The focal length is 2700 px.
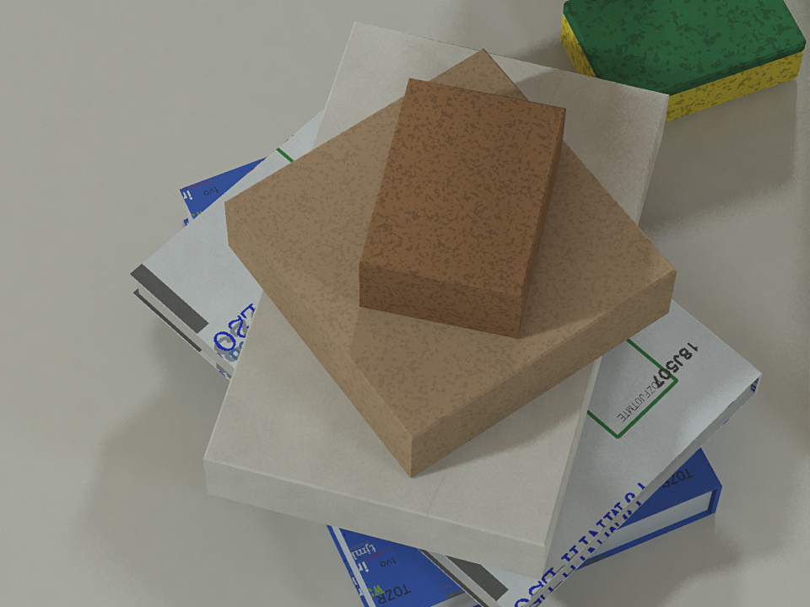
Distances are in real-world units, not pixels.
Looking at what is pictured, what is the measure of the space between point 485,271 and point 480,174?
3.8 centimetres

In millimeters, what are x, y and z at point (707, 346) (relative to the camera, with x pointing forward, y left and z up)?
(1015, -114, -16)

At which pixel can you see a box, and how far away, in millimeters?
(461,208), 931 millimeters

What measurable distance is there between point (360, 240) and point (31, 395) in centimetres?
16.6

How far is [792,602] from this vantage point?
1009 mm

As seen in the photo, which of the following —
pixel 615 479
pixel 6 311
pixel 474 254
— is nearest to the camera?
pixel 474 254

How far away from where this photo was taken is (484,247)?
3.029ft

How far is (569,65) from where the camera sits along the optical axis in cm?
112.3

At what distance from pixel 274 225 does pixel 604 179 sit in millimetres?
132

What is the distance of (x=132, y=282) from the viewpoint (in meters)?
1.07

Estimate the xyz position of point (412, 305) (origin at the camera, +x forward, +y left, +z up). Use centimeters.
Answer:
(93.8, -0.2, -0.1)

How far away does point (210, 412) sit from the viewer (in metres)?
1.04

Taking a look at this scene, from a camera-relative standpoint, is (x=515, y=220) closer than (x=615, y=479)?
Yes

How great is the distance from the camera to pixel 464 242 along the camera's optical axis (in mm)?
924

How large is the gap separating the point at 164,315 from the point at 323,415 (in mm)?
101

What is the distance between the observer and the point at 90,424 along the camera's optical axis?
1.04 meters

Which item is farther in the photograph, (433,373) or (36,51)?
(36,51)

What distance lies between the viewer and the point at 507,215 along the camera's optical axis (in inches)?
36.59
